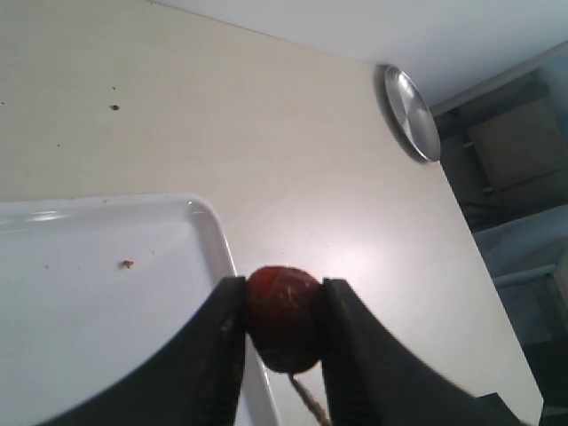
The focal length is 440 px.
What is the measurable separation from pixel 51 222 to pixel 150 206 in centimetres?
6.6

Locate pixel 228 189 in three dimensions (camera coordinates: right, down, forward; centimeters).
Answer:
(-4.8, -0.3, 38.3)

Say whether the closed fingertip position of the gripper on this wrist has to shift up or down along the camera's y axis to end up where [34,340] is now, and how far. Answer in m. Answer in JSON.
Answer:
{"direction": "down", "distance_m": 0.044}

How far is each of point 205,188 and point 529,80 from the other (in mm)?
2482

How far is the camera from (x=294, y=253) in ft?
1.379

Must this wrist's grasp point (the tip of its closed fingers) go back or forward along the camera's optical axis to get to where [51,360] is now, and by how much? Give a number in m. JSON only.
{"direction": "forward", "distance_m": 0.111}

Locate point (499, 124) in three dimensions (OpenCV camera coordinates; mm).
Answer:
(1720, -542, 3499)

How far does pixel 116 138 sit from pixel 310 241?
0.715ft

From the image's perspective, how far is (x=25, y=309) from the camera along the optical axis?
0.230m

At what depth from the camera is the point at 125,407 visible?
6.1 cm

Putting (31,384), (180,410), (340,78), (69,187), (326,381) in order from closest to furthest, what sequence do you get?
(180,410)
(326,381)
(31,384)
(69,187)
(340,78)

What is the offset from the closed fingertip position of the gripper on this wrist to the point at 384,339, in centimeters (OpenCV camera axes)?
(1.8, -0.3, -3.4)

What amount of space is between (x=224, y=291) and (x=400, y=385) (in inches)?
1.89

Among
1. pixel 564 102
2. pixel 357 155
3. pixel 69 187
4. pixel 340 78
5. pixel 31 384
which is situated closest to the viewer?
pixel 31 384

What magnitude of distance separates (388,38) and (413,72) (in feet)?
0.889

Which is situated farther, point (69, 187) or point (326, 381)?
point (69, 187)

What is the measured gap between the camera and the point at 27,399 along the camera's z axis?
0.217 metres

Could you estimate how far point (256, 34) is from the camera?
51.4 centimetres

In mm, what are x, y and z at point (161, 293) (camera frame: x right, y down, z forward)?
(-81, 67, 293)

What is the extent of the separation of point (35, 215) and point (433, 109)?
1.385 metres

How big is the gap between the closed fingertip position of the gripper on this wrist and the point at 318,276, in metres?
0.323

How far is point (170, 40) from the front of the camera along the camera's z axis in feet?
1.297

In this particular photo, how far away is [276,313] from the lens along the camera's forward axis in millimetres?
106

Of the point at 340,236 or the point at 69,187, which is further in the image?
the point at 340,236

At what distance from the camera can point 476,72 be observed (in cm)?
118.3

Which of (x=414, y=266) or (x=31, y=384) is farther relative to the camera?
(x=414, y=266)

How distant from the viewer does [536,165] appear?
11.069 ft
